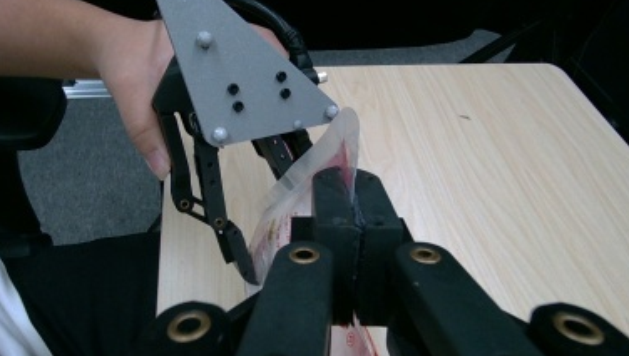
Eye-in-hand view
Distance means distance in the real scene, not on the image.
Distance (point column 106, row 104, point column 158, row 263): 40.8 inches
Euclidean point column 291, row 266–point column 527, row 273: 14.8 inches
point column 131, row 221/point column 106, row 104 farther from lens: point column 106, row 104
distance point column 577, row 269 to point column 131, row 221: 39.4 inches
depth of point column 527, row 273: 14.3 inches
point column 291, row 266 z distance from camera: 2.7 inches
